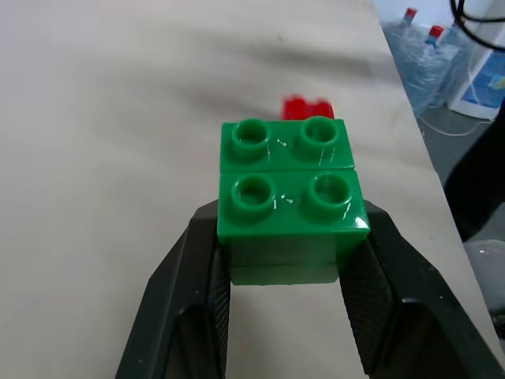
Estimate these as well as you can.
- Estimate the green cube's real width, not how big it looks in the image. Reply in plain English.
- Edge to edge, the green cube spans 3.4 cm.
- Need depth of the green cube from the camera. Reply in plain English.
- The green cube is at a depth of 7.3 cm.
